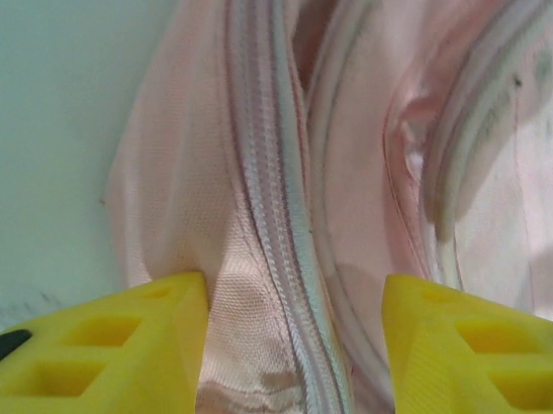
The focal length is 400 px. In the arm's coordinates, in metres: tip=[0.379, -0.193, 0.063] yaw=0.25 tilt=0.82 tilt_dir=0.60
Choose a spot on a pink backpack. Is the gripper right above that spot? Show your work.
Pink backpack: at (368, 105)
Spot straight below the gripper: (295, 293)
Error right in the image ~ 0.044 m
Error up in the image ~ 0.041 m
Image right, in the arm's axes = (cos(yaw), sin(yaw)) = (cos(0.25), sin(0.25)) = (0.969, 0.247)
Image up, in the arm's axes = (-sin(yaw), cos(yaw)) = (-0.247, 0.969)
Move = error right * image right + error up * image up = 0.044 * (0.969, 0.247) + 0.041 * (-0.247, 0.969) = (0.033, 0.051) m
Goal = tip + move = (0.379, -0.193) + (0.033, 0.051) = (0.412, -0.142) m
Length of the move = sqrt(0.033**2 + 0.051**2) = 0.061 m
Lined up (within 0.02 m)? 0.061 >= 0.02, so no
